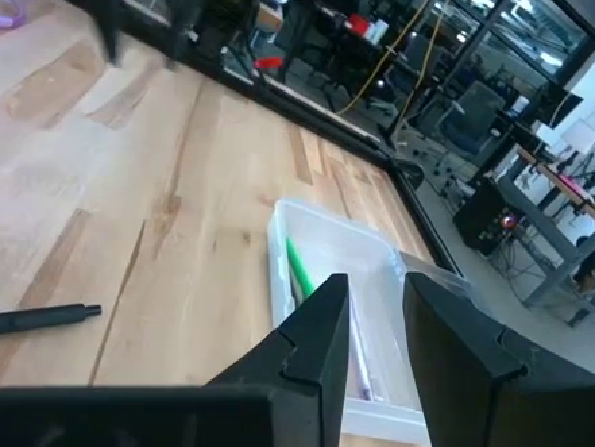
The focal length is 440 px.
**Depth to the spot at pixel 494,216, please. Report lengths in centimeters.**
Looks like 321.3cm.

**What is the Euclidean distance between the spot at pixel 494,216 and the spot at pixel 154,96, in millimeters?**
Best guess: 3165mm.

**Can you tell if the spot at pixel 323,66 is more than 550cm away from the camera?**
no

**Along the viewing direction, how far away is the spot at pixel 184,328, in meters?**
Around 0.280m.

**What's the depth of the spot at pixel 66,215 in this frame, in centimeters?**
30.6cm, roughly.

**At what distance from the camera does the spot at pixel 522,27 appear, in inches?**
The depth is 153.3in.

